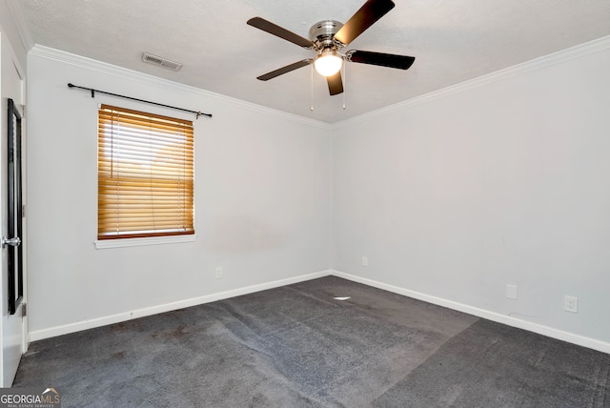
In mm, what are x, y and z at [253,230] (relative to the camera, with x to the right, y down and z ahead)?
(-684, 345, 3914)

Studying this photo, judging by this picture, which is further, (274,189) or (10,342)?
(274,189)

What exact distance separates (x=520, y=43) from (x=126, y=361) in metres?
3.94

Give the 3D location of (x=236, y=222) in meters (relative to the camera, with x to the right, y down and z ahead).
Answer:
(-0.86, 0.23, 3.75)

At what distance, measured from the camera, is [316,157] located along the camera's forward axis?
4.66m

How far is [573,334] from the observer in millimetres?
2508

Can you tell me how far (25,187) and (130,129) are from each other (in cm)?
98

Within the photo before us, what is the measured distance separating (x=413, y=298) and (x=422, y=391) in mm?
1869

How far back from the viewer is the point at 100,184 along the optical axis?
282 cm

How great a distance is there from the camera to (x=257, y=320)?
297 cm

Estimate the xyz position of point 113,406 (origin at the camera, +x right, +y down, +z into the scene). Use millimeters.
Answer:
(-1108, 1174, 1723)

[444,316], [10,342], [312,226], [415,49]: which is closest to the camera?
[10,342]

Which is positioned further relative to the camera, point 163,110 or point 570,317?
point 163,110

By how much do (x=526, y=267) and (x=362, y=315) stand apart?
1616 mm

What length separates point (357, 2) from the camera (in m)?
1.90

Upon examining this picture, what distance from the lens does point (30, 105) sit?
2496 mm

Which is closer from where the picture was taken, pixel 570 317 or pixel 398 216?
pixel 570 317

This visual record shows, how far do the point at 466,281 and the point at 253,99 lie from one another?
324 centimetres

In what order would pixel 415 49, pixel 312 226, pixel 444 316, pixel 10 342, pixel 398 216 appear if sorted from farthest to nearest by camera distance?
pixel 312 226 → pixel 398 216 → pixel 444 316 → pixel 415 49 → pixel 10 342

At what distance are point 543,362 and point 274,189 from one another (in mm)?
3242

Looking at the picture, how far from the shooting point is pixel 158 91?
314 cm

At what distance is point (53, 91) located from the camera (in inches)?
102

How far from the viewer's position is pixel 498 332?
2.71 metres
